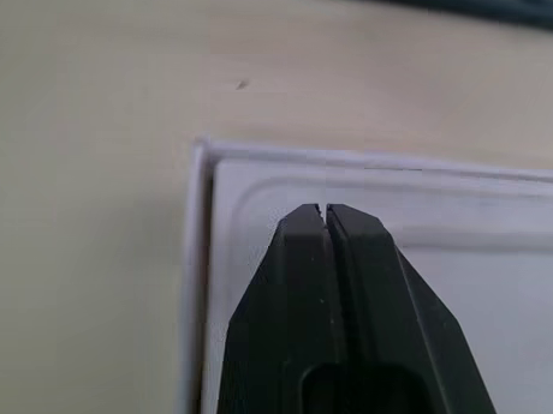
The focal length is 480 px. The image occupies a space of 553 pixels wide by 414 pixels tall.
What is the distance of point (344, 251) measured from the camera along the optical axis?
73 mm

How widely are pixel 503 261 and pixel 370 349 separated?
8.4cm

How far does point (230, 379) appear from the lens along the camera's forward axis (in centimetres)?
6.0

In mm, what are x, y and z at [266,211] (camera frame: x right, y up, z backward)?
(-2, -1, -117)

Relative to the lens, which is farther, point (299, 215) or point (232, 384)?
point (299, 215)

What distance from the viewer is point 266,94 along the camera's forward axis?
149 mm

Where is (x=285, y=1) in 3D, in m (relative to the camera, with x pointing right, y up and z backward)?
(0.003, 0.074, -0.167)

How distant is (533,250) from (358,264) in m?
0.09

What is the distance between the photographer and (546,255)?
13.3cm

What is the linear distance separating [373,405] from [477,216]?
0.281 feet

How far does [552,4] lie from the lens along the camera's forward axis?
0.18m

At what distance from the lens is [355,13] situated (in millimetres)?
171

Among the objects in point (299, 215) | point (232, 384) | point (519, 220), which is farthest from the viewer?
point (519, 220)

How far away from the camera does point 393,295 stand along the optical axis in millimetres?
66

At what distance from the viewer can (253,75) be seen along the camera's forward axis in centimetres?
15.1

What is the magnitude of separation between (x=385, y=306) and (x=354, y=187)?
6.5cm

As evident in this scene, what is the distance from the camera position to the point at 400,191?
5.08 inches

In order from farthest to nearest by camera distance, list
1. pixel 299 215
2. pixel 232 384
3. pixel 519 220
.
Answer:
1. pixel 519 220
2. pixel 299 215
3. pixel 232 384

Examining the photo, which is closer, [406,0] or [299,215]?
[299,215]

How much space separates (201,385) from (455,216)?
3.09 inches

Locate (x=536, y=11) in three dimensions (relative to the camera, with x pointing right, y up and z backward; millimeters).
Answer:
(104, 78, -183)
